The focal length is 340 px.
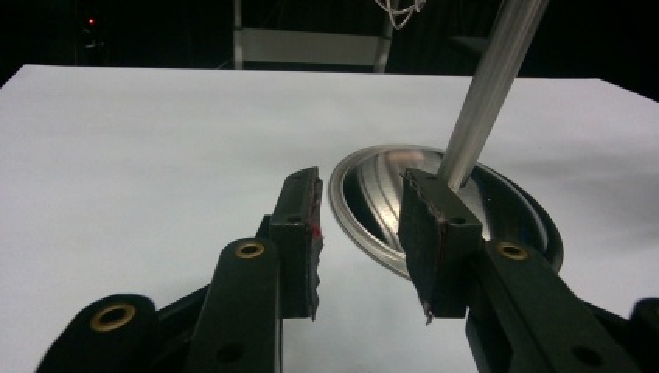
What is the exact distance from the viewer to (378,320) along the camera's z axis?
0.148m

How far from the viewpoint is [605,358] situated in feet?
0.152

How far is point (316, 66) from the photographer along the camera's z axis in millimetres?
1671

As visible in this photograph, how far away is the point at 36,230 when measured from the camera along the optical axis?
162mm

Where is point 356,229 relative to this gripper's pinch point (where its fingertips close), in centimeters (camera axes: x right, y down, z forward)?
(0.5, 1.6, 7.5)

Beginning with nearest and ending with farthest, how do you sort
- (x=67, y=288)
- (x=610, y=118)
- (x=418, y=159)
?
(x=67, y=288) → (x=418, y=159) → (x=610, y=118)

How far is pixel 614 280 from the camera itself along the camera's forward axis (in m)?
0.189

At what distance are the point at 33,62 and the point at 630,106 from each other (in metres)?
1.598

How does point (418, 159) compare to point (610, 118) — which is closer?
point (418, 159)

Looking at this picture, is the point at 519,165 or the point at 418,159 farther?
the point at 519,165

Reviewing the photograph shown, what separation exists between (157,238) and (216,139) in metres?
0.105

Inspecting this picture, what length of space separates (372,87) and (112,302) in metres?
0.370

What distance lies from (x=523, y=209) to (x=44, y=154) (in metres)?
0.308

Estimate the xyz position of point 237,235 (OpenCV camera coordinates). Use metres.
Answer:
(-0.049, 0.025, 0.177)

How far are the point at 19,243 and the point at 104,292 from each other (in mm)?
54

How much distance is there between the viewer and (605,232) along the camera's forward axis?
0.225 m

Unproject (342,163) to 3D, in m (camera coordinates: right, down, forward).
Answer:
(0.009, -0.016, 0.242)

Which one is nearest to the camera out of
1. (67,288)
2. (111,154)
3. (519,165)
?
(67,288)

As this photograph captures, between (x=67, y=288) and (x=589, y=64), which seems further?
(x=589, y=64)

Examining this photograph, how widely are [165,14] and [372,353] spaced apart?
5.522 ft

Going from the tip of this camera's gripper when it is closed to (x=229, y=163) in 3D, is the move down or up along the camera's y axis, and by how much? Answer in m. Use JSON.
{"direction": "up", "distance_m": 0.023}

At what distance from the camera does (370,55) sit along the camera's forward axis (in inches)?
67.22

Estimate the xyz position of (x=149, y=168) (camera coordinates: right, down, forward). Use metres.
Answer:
(-0.114, -0.012, 0.213)

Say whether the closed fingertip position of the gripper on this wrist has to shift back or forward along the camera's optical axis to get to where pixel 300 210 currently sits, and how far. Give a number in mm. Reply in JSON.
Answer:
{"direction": "back", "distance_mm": 34}

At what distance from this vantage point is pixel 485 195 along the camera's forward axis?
0.223 meters

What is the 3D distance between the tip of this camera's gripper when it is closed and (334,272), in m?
0.064

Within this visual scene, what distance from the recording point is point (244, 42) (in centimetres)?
150.0
